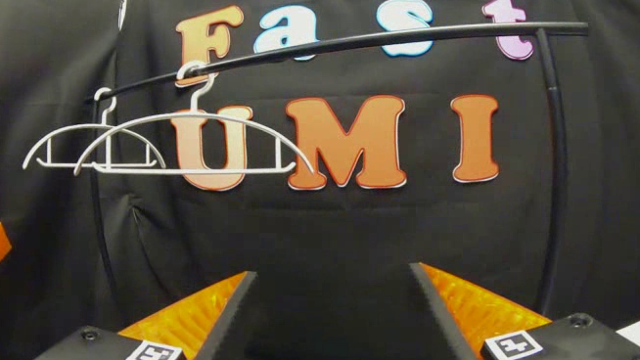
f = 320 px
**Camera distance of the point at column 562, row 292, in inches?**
36.3 inches

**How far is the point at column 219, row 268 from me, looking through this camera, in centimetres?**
109.9 centimetres

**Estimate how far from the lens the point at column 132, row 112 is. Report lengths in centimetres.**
108.0 centimetres

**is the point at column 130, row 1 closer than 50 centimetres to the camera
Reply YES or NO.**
NO

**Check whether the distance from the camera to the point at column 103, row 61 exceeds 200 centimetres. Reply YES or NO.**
NO

